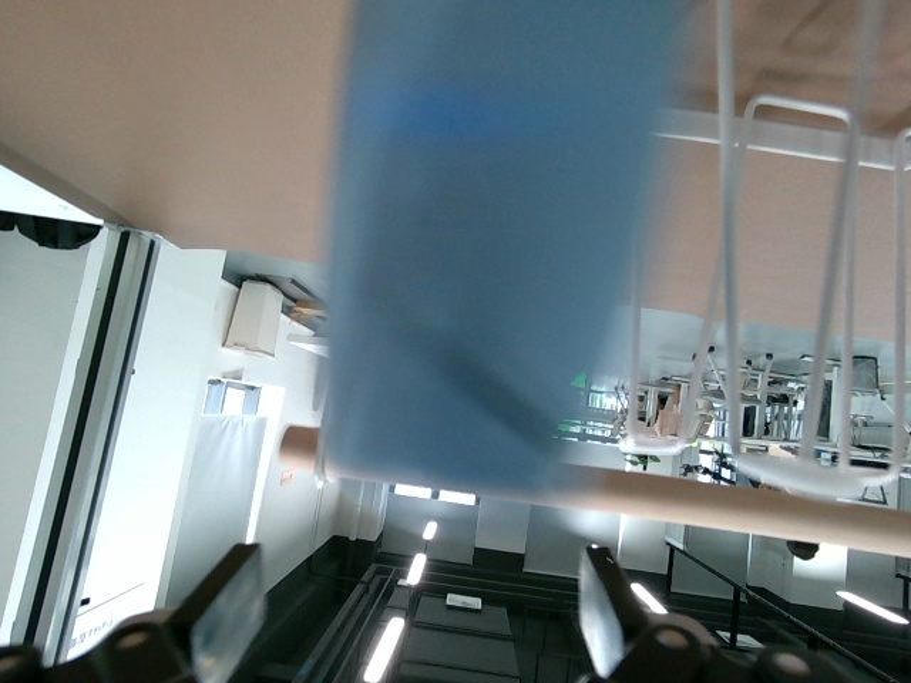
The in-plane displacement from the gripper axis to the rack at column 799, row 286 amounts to 29.4 cm right and 8.7 cm up.
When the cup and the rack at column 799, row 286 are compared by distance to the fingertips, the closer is the cup.
